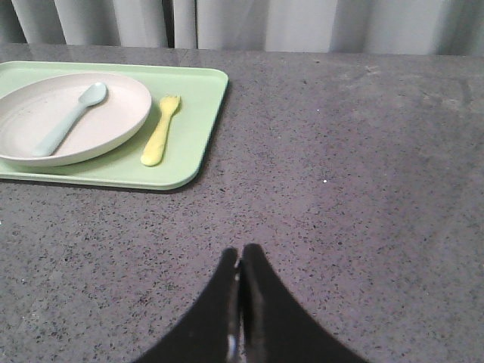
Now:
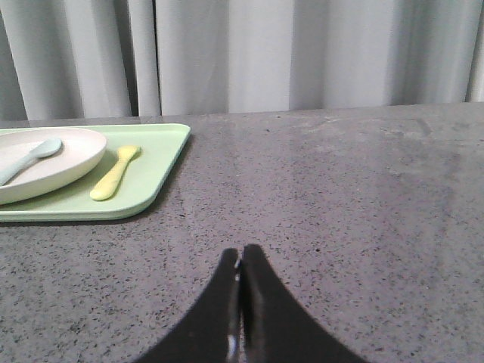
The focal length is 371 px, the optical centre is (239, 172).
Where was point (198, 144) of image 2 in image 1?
[235, 96]
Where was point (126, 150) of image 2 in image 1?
[169, 104]
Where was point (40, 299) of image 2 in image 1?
[113, 269]
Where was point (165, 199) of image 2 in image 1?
[207, 168]
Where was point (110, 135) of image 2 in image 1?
[151, 78]
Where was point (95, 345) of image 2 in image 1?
[160, 318]
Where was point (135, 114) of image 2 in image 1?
[171, 45]
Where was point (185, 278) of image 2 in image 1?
hidden
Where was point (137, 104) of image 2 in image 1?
[173, 33]
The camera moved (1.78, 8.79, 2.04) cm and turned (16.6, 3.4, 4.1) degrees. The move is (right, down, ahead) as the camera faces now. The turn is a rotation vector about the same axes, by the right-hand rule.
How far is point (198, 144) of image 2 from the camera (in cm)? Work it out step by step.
Match in image 1: (235, 96)
Lens distortion: small
Corrected for the turn = (235, 96) rotated by (-16.6, -3.4, -4.1) degrees = (212, 206)
Shift in y = 206 − 144 = 62 px
Pixels from centre = 206 − 172 = 34 px
Depth = (focal length × move down − pixels from centre × move ahead) / shift = (371 × 8.79 − 34 × 2.04) / 62 = (3261.09 − 69.36) / 62 = 3191.73 / 62 = 51.5 cm
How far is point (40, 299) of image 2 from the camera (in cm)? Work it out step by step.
Match in image 1: (113, 269)
Lens distortion: small
Corrected for the turn = (113, 269) rotated by (-16.6, -3.4, -4.1) degrees = (81, 413)
Shift in y = 413 − 299 = 114 px
Pixels from centre = 413 − 172 = 241 px
Depth = (focal length × move down − pixels from centre × move ahead) / shift = (371 × 8.79 − 241 × 2.04) / 114 = (3261.09 − 491.64) / 114 = 2769.45 / 114 = 24.3 cm
